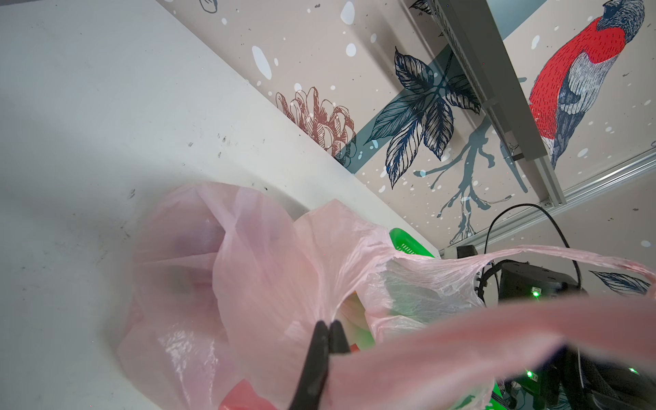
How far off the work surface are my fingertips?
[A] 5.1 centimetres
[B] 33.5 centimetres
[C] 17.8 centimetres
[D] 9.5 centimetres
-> [C] 17.8 centimetres
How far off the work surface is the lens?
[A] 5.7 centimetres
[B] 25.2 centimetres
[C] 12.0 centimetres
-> [B] 25.2 centimetres
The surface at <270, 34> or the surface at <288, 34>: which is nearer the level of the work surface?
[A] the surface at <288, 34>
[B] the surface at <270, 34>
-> [B] the surface at <270, 34>
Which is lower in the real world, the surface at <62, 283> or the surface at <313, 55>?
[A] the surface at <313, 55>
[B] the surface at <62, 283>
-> [B] the surface at <62, 283>
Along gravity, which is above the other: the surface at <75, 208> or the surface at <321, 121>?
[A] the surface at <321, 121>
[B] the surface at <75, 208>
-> [A] the surface at <321, 121>
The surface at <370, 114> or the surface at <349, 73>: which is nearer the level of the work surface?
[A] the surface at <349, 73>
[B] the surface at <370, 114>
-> [B] the surface at <370, 114>
